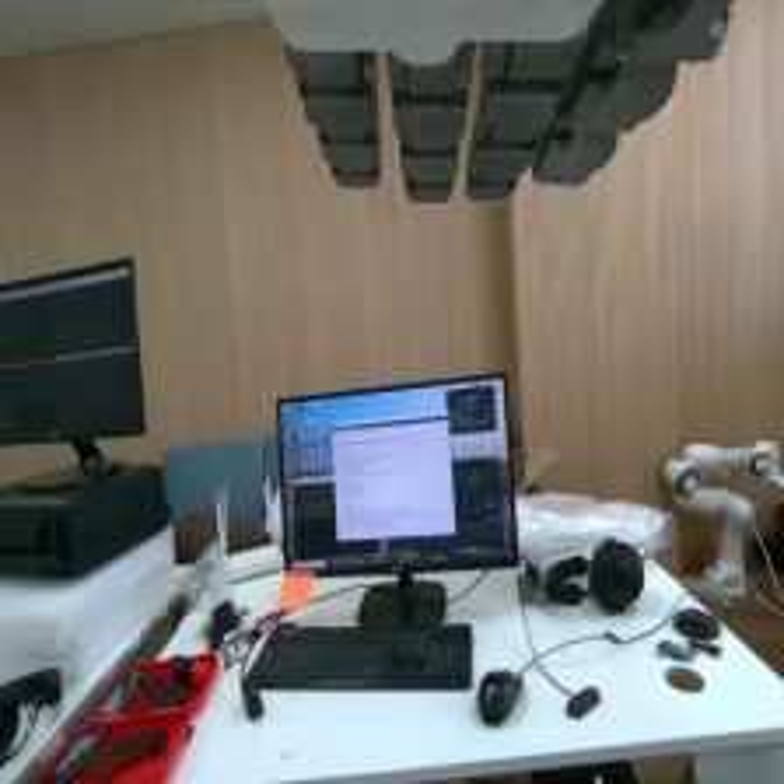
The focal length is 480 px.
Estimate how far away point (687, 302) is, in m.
2.687
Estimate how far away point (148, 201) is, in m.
2.837
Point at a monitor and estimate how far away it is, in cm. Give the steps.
Pixel: (418, 477)
Endpoints: (284, 502), (511, 486)
Size in the image = √((511 - 284)² + (502 - 486)²) = 228 px
True size ≈ 52.8 cm
Depth = focal length · true size / size in the image = 480 · 52.8 / 228 = 111.2 cm
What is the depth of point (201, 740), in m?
0.827
